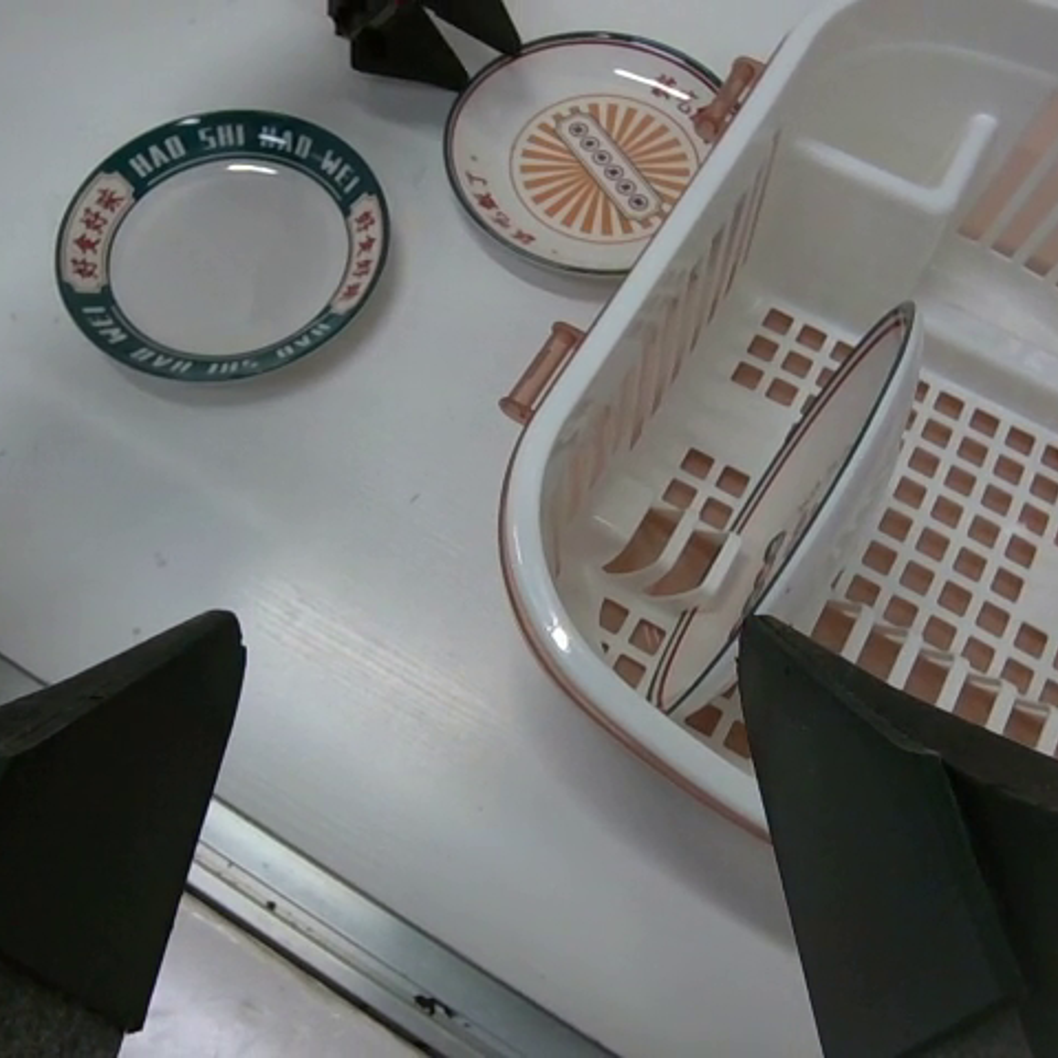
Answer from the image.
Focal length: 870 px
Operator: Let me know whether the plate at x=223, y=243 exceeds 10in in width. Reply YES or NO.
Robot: NO.
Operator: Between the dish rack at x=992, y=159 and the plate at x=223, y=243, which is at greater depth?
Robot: The plate.
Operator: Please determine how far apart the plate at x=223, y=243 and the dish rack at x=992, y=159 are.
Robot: Roughly 44.4cm.
